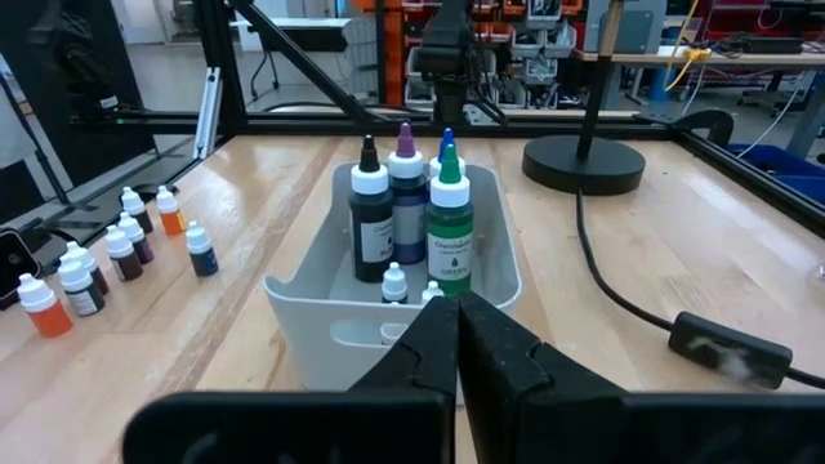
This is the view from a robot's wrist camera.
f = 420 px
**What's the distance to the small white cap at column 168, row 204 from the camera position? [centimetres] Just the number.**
41.1

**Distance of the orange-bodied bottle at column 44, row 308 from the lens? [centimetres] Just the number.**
29.0

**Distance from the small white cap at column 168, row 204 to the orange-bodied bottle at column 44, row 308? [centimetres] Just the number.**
14.7

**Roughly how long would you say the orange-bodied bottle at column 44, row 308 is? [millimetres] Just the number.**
48

